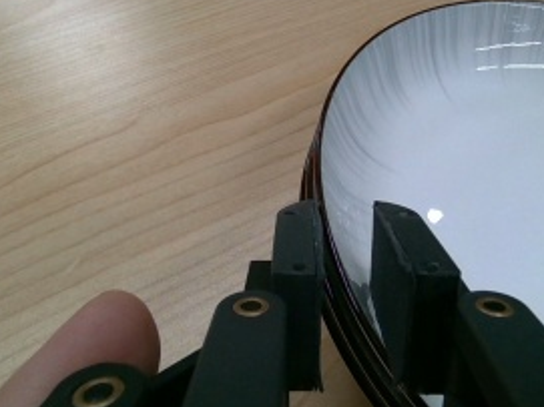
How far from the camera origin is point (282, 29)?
0.225 m

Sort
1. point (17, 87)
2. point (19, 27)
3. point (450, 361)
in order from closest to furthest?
point (450, 361) < point (17, 87) < point (19, 27)

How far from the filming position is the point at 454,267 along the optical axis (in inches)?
2.83

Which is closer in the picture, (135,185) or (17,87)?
(135,185)

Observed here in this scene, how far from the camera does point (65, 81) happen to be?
0.194 metres

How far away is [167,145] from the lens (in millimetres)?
178

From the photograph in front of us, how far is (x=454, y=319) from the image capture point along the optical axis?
71 mm

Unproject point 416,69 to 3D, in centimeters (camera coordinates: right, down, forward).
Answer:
(5.2, -4.9, 15.5)

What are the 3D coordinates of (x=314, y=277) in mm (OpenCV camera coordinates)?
(7, 13, 73)

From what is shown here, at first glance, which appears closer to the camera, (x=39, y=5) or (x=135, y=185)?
(x=135, y=185)

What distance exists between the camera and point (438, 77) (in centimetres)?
16.1

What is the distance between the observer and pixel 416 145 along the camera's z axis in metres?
0.155

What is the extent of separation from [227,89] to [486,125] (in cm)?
11.0

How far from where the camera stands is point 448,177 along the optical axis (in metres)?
0.155

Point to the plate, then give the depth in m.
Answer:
[532,175], 0.161 m

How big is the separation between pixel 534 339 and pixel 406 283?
0.070 feet

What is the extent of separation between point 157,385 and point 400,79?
12.8 centimetres

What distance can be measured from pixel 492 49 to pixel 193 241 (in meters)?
0.134
